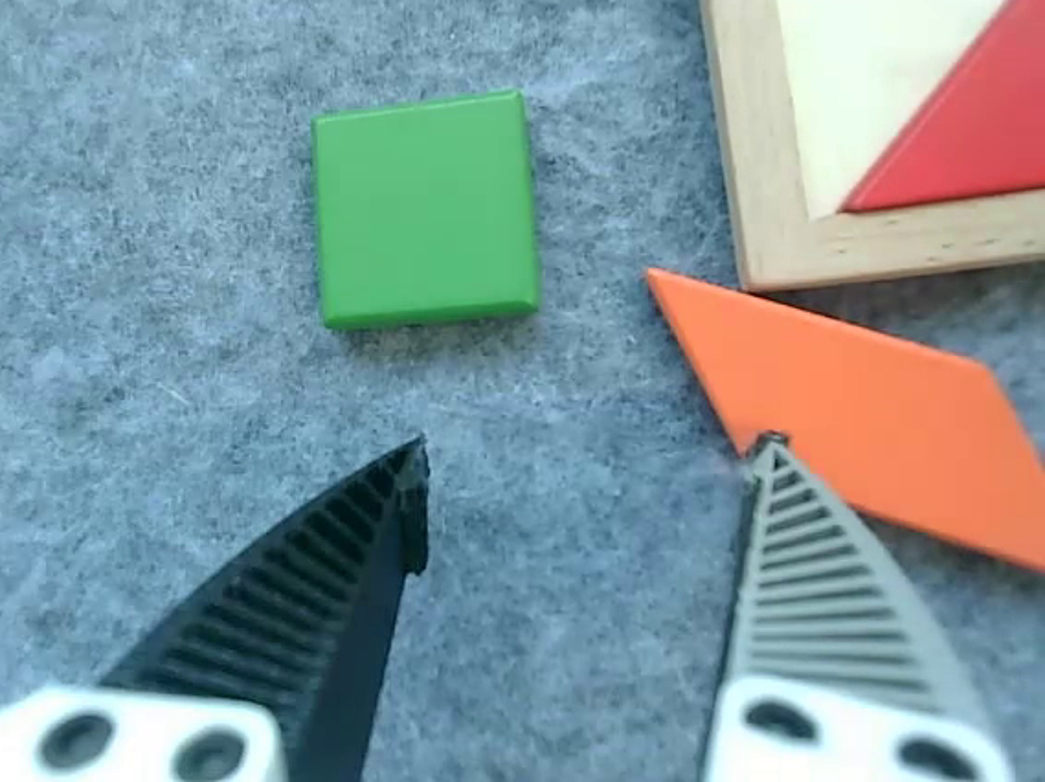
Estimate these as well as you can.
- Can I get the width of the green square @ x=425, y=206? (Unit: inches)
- 1.3 in
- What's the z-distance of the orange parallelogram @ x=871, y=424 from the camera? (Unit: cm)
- 11.7 cm
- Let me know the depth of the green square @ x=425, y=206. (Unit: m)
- 0.129 m
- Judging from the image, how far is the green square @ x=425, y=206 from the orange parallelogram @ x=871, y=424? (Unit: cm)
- 7.2 cm
